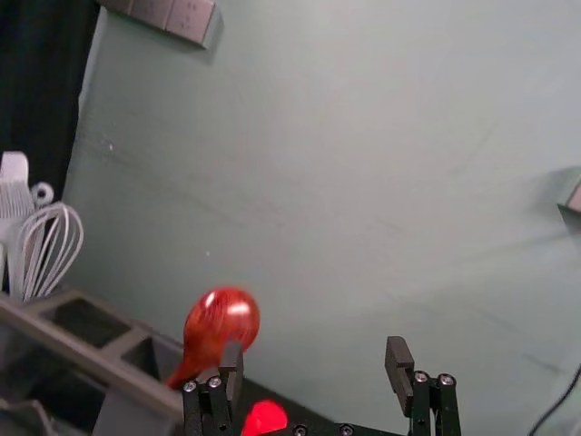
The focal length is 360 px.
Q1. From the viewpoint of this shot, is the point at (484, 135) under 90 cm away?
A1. Yes.

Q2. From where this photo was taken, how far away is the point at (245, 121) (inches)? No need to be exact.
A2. Approx. 31 in.

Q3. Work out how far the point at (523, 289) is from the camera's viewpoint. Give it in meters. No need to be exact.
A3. Approx. 0.76 m.

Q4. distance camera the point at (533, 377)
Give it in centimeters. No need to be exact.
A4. Approx. 78 cm.

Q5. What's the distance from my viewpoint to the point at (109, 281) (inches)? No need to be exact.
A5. Approx. 36 in.

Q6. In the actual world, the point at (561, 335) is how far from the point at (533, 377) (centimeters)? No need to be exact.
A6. Approx. 11 cm.

